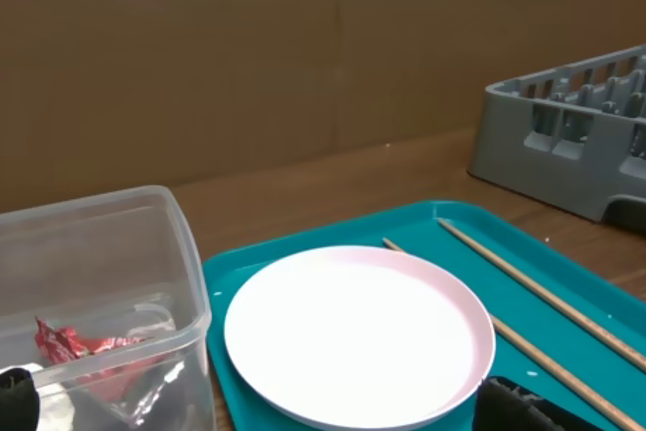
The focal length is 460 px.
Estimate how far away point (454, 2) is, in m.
0.618
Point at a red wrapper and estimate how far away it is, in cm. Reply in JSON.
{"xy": [62, 344], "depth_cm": 34.4}
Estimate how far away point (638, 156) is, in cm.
40.9
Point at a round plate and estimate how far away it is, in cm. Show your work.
Pixel: (361, 330)
Edge pixels: (225, 340), (493, 340)
Size in the image = 493 - 225 = 268 px
True size ≈ 18.1 cm
Distance = focal length × true size / size in the image = 460 × 18.1 / 268 = 31.1 cm
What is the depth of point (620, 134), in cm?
41.1
